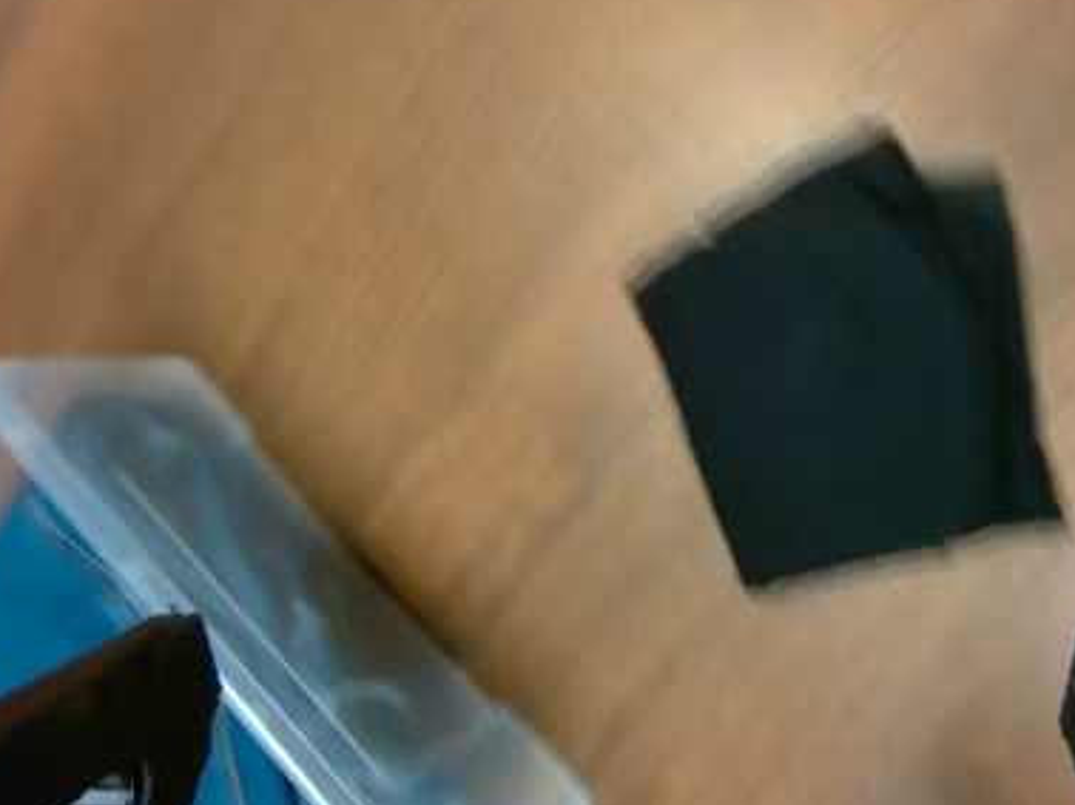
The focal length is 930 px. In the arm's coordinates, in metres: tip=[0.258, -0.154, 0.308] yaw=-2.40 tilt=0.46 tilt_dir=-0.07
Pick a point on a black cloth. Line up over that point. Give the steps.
Black cloth: at (834, 322)
Going straight down, the gripper lands at: (883, 342)
Gap right in the picture ≈ -0.020 m
Gap up in the picture ≈ 0.008 m
Picture right, in the arm's axes = (cos(yaw), sin(yaw)) = (cos(-2.40), sin(-2.40)) = (-0.737, -0.675)
Picture up, in the arm's axes = (-sin(yaw), cos(yaw)) = (0.675, -0.737)
Move = gap right · picture right + gap up · picture up = -0.020 · (-0.737, -0.675) + 0.008 · (0.675, -0.737) = (0.020, 0.008) m
Goal = tip + move = (0.258, -0.154) + (0.020, 0.008) = (0.278, -0.146) m
Length of the move = √(0.020² + 0.008²) = 0.022 m
Lined up before the move (within 0.02 m)? 0.022 ≥ 0.02, so no
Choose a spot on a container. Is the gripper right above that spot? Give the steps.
Container: at (109, 436)
Going straight down, the gripper lands at: (883, 342)
Gap right in the picture ≈ -0.344 m
Gap up in the picture ≈ -0.051 m
Picture right, in the arm's axes = (cos(yaw), sin(yaw)) = (cos(-2.40), sin(-2.40)) = (-0.737, -0.675)
Picture up, in the arm's axes = (-sin(yaw), cos(yaw)) = (0.675, -0.737)
Move = gap right · picture right + gap up · picture up = -0.344 · (-0.737, -0.675) + (-0.051) · (0.675, -0.737) = (0.219, 0.270) m
Goal = tip + move = (0.258, -0.154) + (0.219, 0.270) = (0.477, 0.116) m
Length of the move = √(0.219² + 0.270²) = 0.348 m
Lined up (within 0.02 m)? 0.348 ≥ 0.02, so no
